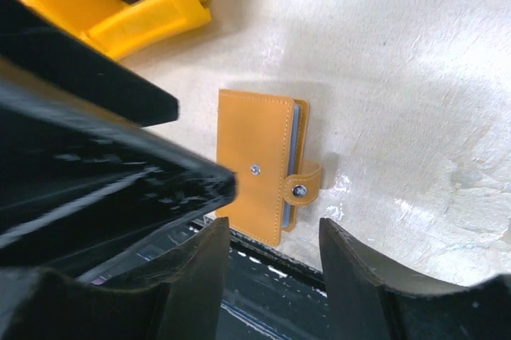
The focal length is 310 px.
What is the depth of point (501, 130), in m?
0.168
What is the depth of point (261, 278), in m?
0.271
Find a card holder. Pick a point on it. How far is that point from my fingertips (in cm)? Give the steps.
Where the fingertips would meet: pixel (274, 229), depth ≈ 14.8 cm
Card holder: pixel (254, 115), depth ≈ 20.9 cm
Ahead = object depth − fingertip depth = 20.9 − 14.8 = 6.1 cm
Right of the fingertips ≈ -1.4 cm
Down from the fingertips ≈ -6.6 cm
Straight-line distance = √(ahead² + right² + down²) = √(6.1² + (-1.4)² + (-6.6)²) = 9.1 cm
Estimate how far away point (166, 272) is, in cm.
7.9
